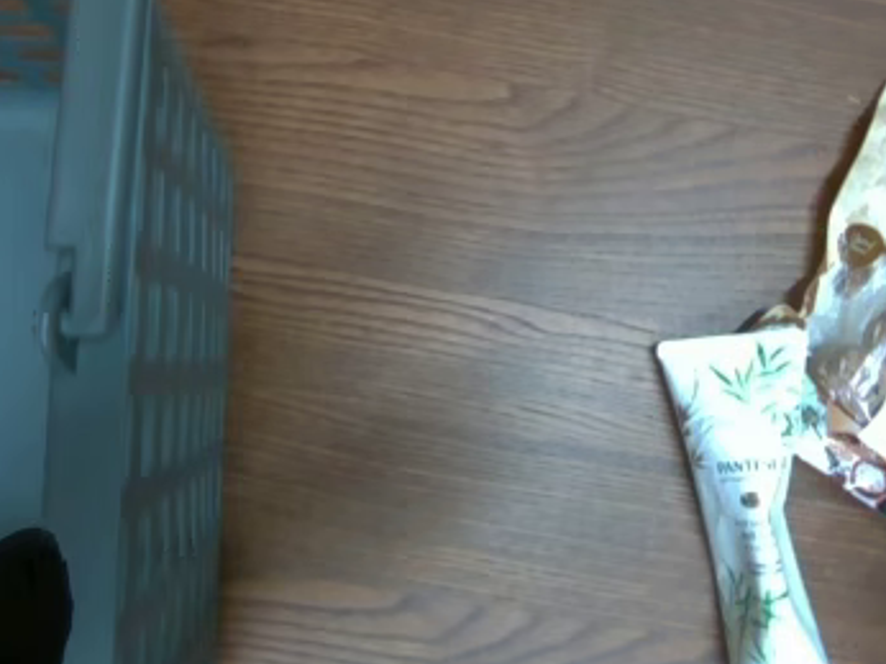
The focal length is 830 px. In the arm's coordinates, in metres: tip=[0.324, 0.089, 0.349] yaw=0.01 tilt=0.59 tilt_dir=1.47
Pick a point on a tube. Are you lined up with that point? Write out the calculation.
Tube: pixel (749, 406)
Spot straight below the gripper: (440, 431)
Offset right in the picture ≈ 0.159 m
Offset up in the picture ≈ 0.015 m
Picture right, in the arm's axes = (cos(yaw), sin(yaw)) = (cos(0.01), sin(0.01)) = (1.000, 0.010)
Picture up, in the arm's axes = (-sin(yaw), cos(yaw)) = (-0.010, 1.000)
Move = offset right · picture right + offset up · picture up = 0.159 · (1.000, 0.010) + 0.015 · (-0.010, 1.000) = (0.159, 0.017) m
Target = tip + move = (0.324, 0.089) + (0.159, 0.017) = (0.483, 0.106) m
Length of the move = √(0.159² + 0.017²) = 0.160 m
Lined up (within 0.02 m)? 0.160 ≥ 0.02, so no
